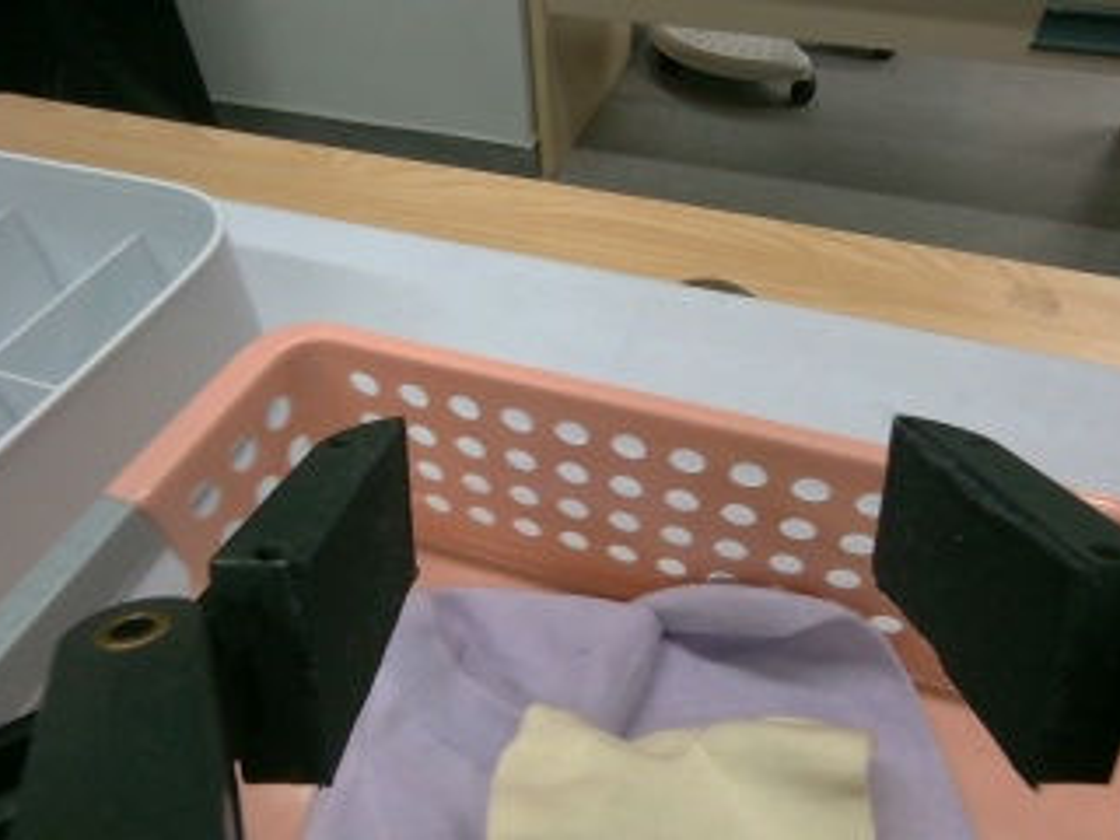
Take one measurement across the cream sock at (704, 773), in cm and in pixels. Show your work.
Actual size: about 7.9 cm
Edges: (498, 773), (869, 773)
Apparent size = 869 - 498 = 371 px
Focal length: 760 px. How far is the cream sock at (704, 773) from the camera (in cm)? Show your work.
Depth = focal length * actual size / apparent size = 760 * 7.9 / 371 = 16.2 cm
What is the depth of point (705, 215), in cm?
41.3
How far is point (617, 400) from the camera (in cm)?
18.3
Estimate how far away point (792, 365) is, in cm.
30.6
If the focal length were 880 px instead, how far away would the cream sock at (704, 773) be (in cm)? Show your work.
Depth = focal length * actual size / apparent size = 880 * 7.9 / 371 = 18.7 cm
